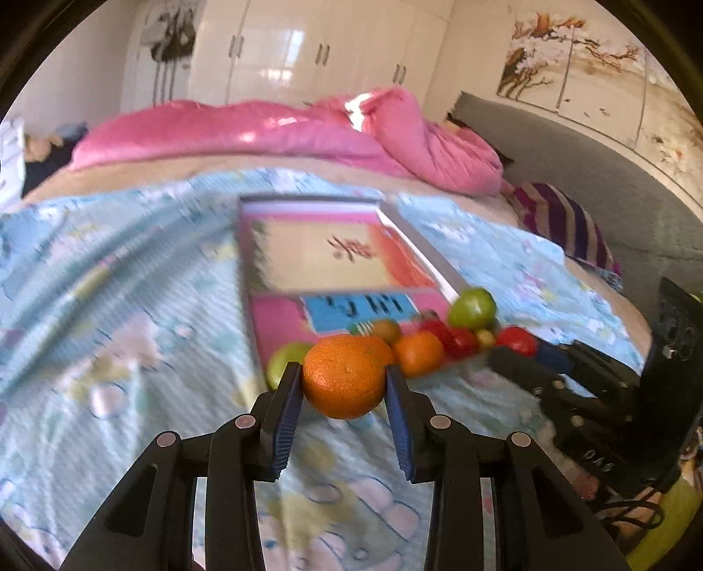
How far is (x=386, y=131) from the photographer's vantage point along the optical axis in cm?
65.8

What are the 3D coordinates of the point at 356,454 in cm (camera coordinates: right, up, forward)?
(0.7, -10.0, 15.6)

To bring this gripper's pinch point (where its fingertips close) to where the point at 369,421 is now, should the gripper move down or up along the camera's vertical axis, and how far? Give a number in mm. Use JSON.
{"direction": "down", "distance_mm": 52}

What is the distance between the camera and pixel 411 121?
62.9 cm

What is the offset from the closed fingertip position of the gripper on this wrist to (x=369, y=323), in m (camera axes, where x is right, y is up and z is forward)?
(0.022, 0.014, 0.117)

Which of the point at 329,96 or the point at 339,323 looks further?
the point at 329,96

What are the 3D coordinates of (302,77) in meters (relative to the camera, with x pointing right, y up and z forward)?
(-0.396, 2.053, 1.839)

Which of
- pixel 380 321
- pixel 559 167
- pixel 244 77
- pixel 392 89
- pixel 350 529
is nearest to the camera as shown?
pixel 350 529

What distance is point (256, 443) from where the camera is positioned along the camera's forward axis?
7.5 centimetres

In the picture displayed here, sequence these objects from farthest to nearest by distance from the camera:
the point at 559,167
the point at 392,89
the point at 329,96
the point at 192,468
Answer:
the point at 329,96 → the point at 559,167 → the point at 392,89 → the point at 192,468

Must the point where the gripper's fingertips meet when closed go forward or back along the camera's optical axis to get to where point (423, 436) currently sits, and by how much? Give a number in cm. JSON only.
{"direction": "back", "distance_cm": 5.6}

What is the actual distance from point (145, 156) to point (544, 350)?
2.747ft

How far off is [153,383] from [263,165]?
0.550 metres

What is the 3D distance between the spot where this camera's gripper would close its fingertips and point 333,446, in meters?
0.068

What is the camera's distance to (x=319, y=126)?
25.09 inches

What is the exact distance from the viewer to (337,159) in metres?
0.701

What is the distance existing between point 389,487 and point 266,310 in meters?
0.172

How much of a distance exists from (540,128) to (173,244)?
191.5 cm

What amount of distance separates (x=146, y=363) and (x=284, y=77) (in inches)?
105.75

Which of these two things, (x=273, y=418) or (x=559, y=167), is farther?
(x=559, y=167)

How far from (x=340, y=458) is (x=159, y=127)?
85.3cm

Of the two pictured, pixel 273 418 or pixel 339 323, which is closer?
pixel 273 418

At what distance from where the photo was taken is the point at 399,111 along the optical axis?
619 mm

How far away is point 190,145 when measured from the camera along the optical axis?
0.525m

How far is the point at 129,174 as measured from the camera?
0.401 meters

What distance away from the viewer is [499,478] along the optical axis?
0.200 feet

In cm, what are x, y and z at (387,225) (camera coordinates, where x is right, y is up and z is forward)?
(6.2, 11.2, 39.3)
